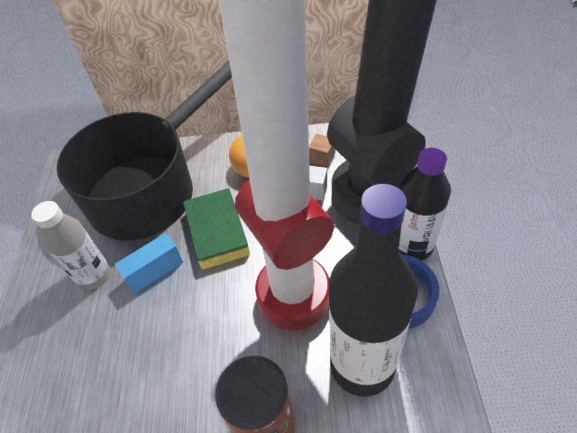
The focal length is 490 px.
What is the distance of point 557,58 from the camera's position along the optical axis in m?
2.25

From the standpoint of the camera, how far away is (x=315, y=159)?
758 mm

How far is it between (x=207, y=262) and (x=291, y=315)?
0.15 meters

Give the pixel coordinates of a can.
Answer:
[255, 397]

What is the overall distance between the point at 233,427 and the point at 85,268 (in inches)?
12.14

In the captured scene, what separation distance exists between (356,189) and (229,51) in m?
0.38

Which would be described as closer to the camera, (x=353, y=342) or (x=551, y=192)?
(x=353, y=342)

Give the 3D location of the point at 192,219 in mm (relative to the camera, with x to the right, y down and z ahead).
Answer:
(-134, 4, 681)

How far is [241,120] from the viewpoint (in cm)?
37.5

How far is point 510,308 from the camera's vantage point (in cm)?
152.3

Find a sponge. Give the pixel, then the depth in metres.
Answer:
[215, 228], 0.669 metres

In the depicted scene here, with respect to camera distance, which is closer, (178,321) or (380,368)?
(380,368)

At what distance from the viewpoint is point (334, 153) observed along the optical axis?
771mm

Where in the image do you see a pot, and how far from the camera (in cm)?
[131, 166], 78.7 cm

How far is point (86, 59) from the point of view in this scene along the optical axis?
3.342ft

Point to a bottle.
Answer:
(371,298)

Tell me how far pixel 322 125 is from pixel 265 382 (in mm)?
490

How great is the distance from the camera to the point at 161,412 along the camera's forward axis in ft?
1.81

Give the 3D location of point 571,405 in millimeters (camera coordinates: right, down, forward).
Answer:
(776, 519, 1338)

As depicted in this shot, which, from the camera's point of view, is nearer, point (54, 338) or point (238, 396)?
point (238, 396)

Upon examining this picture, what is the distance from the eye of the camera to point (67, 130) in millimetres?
2191
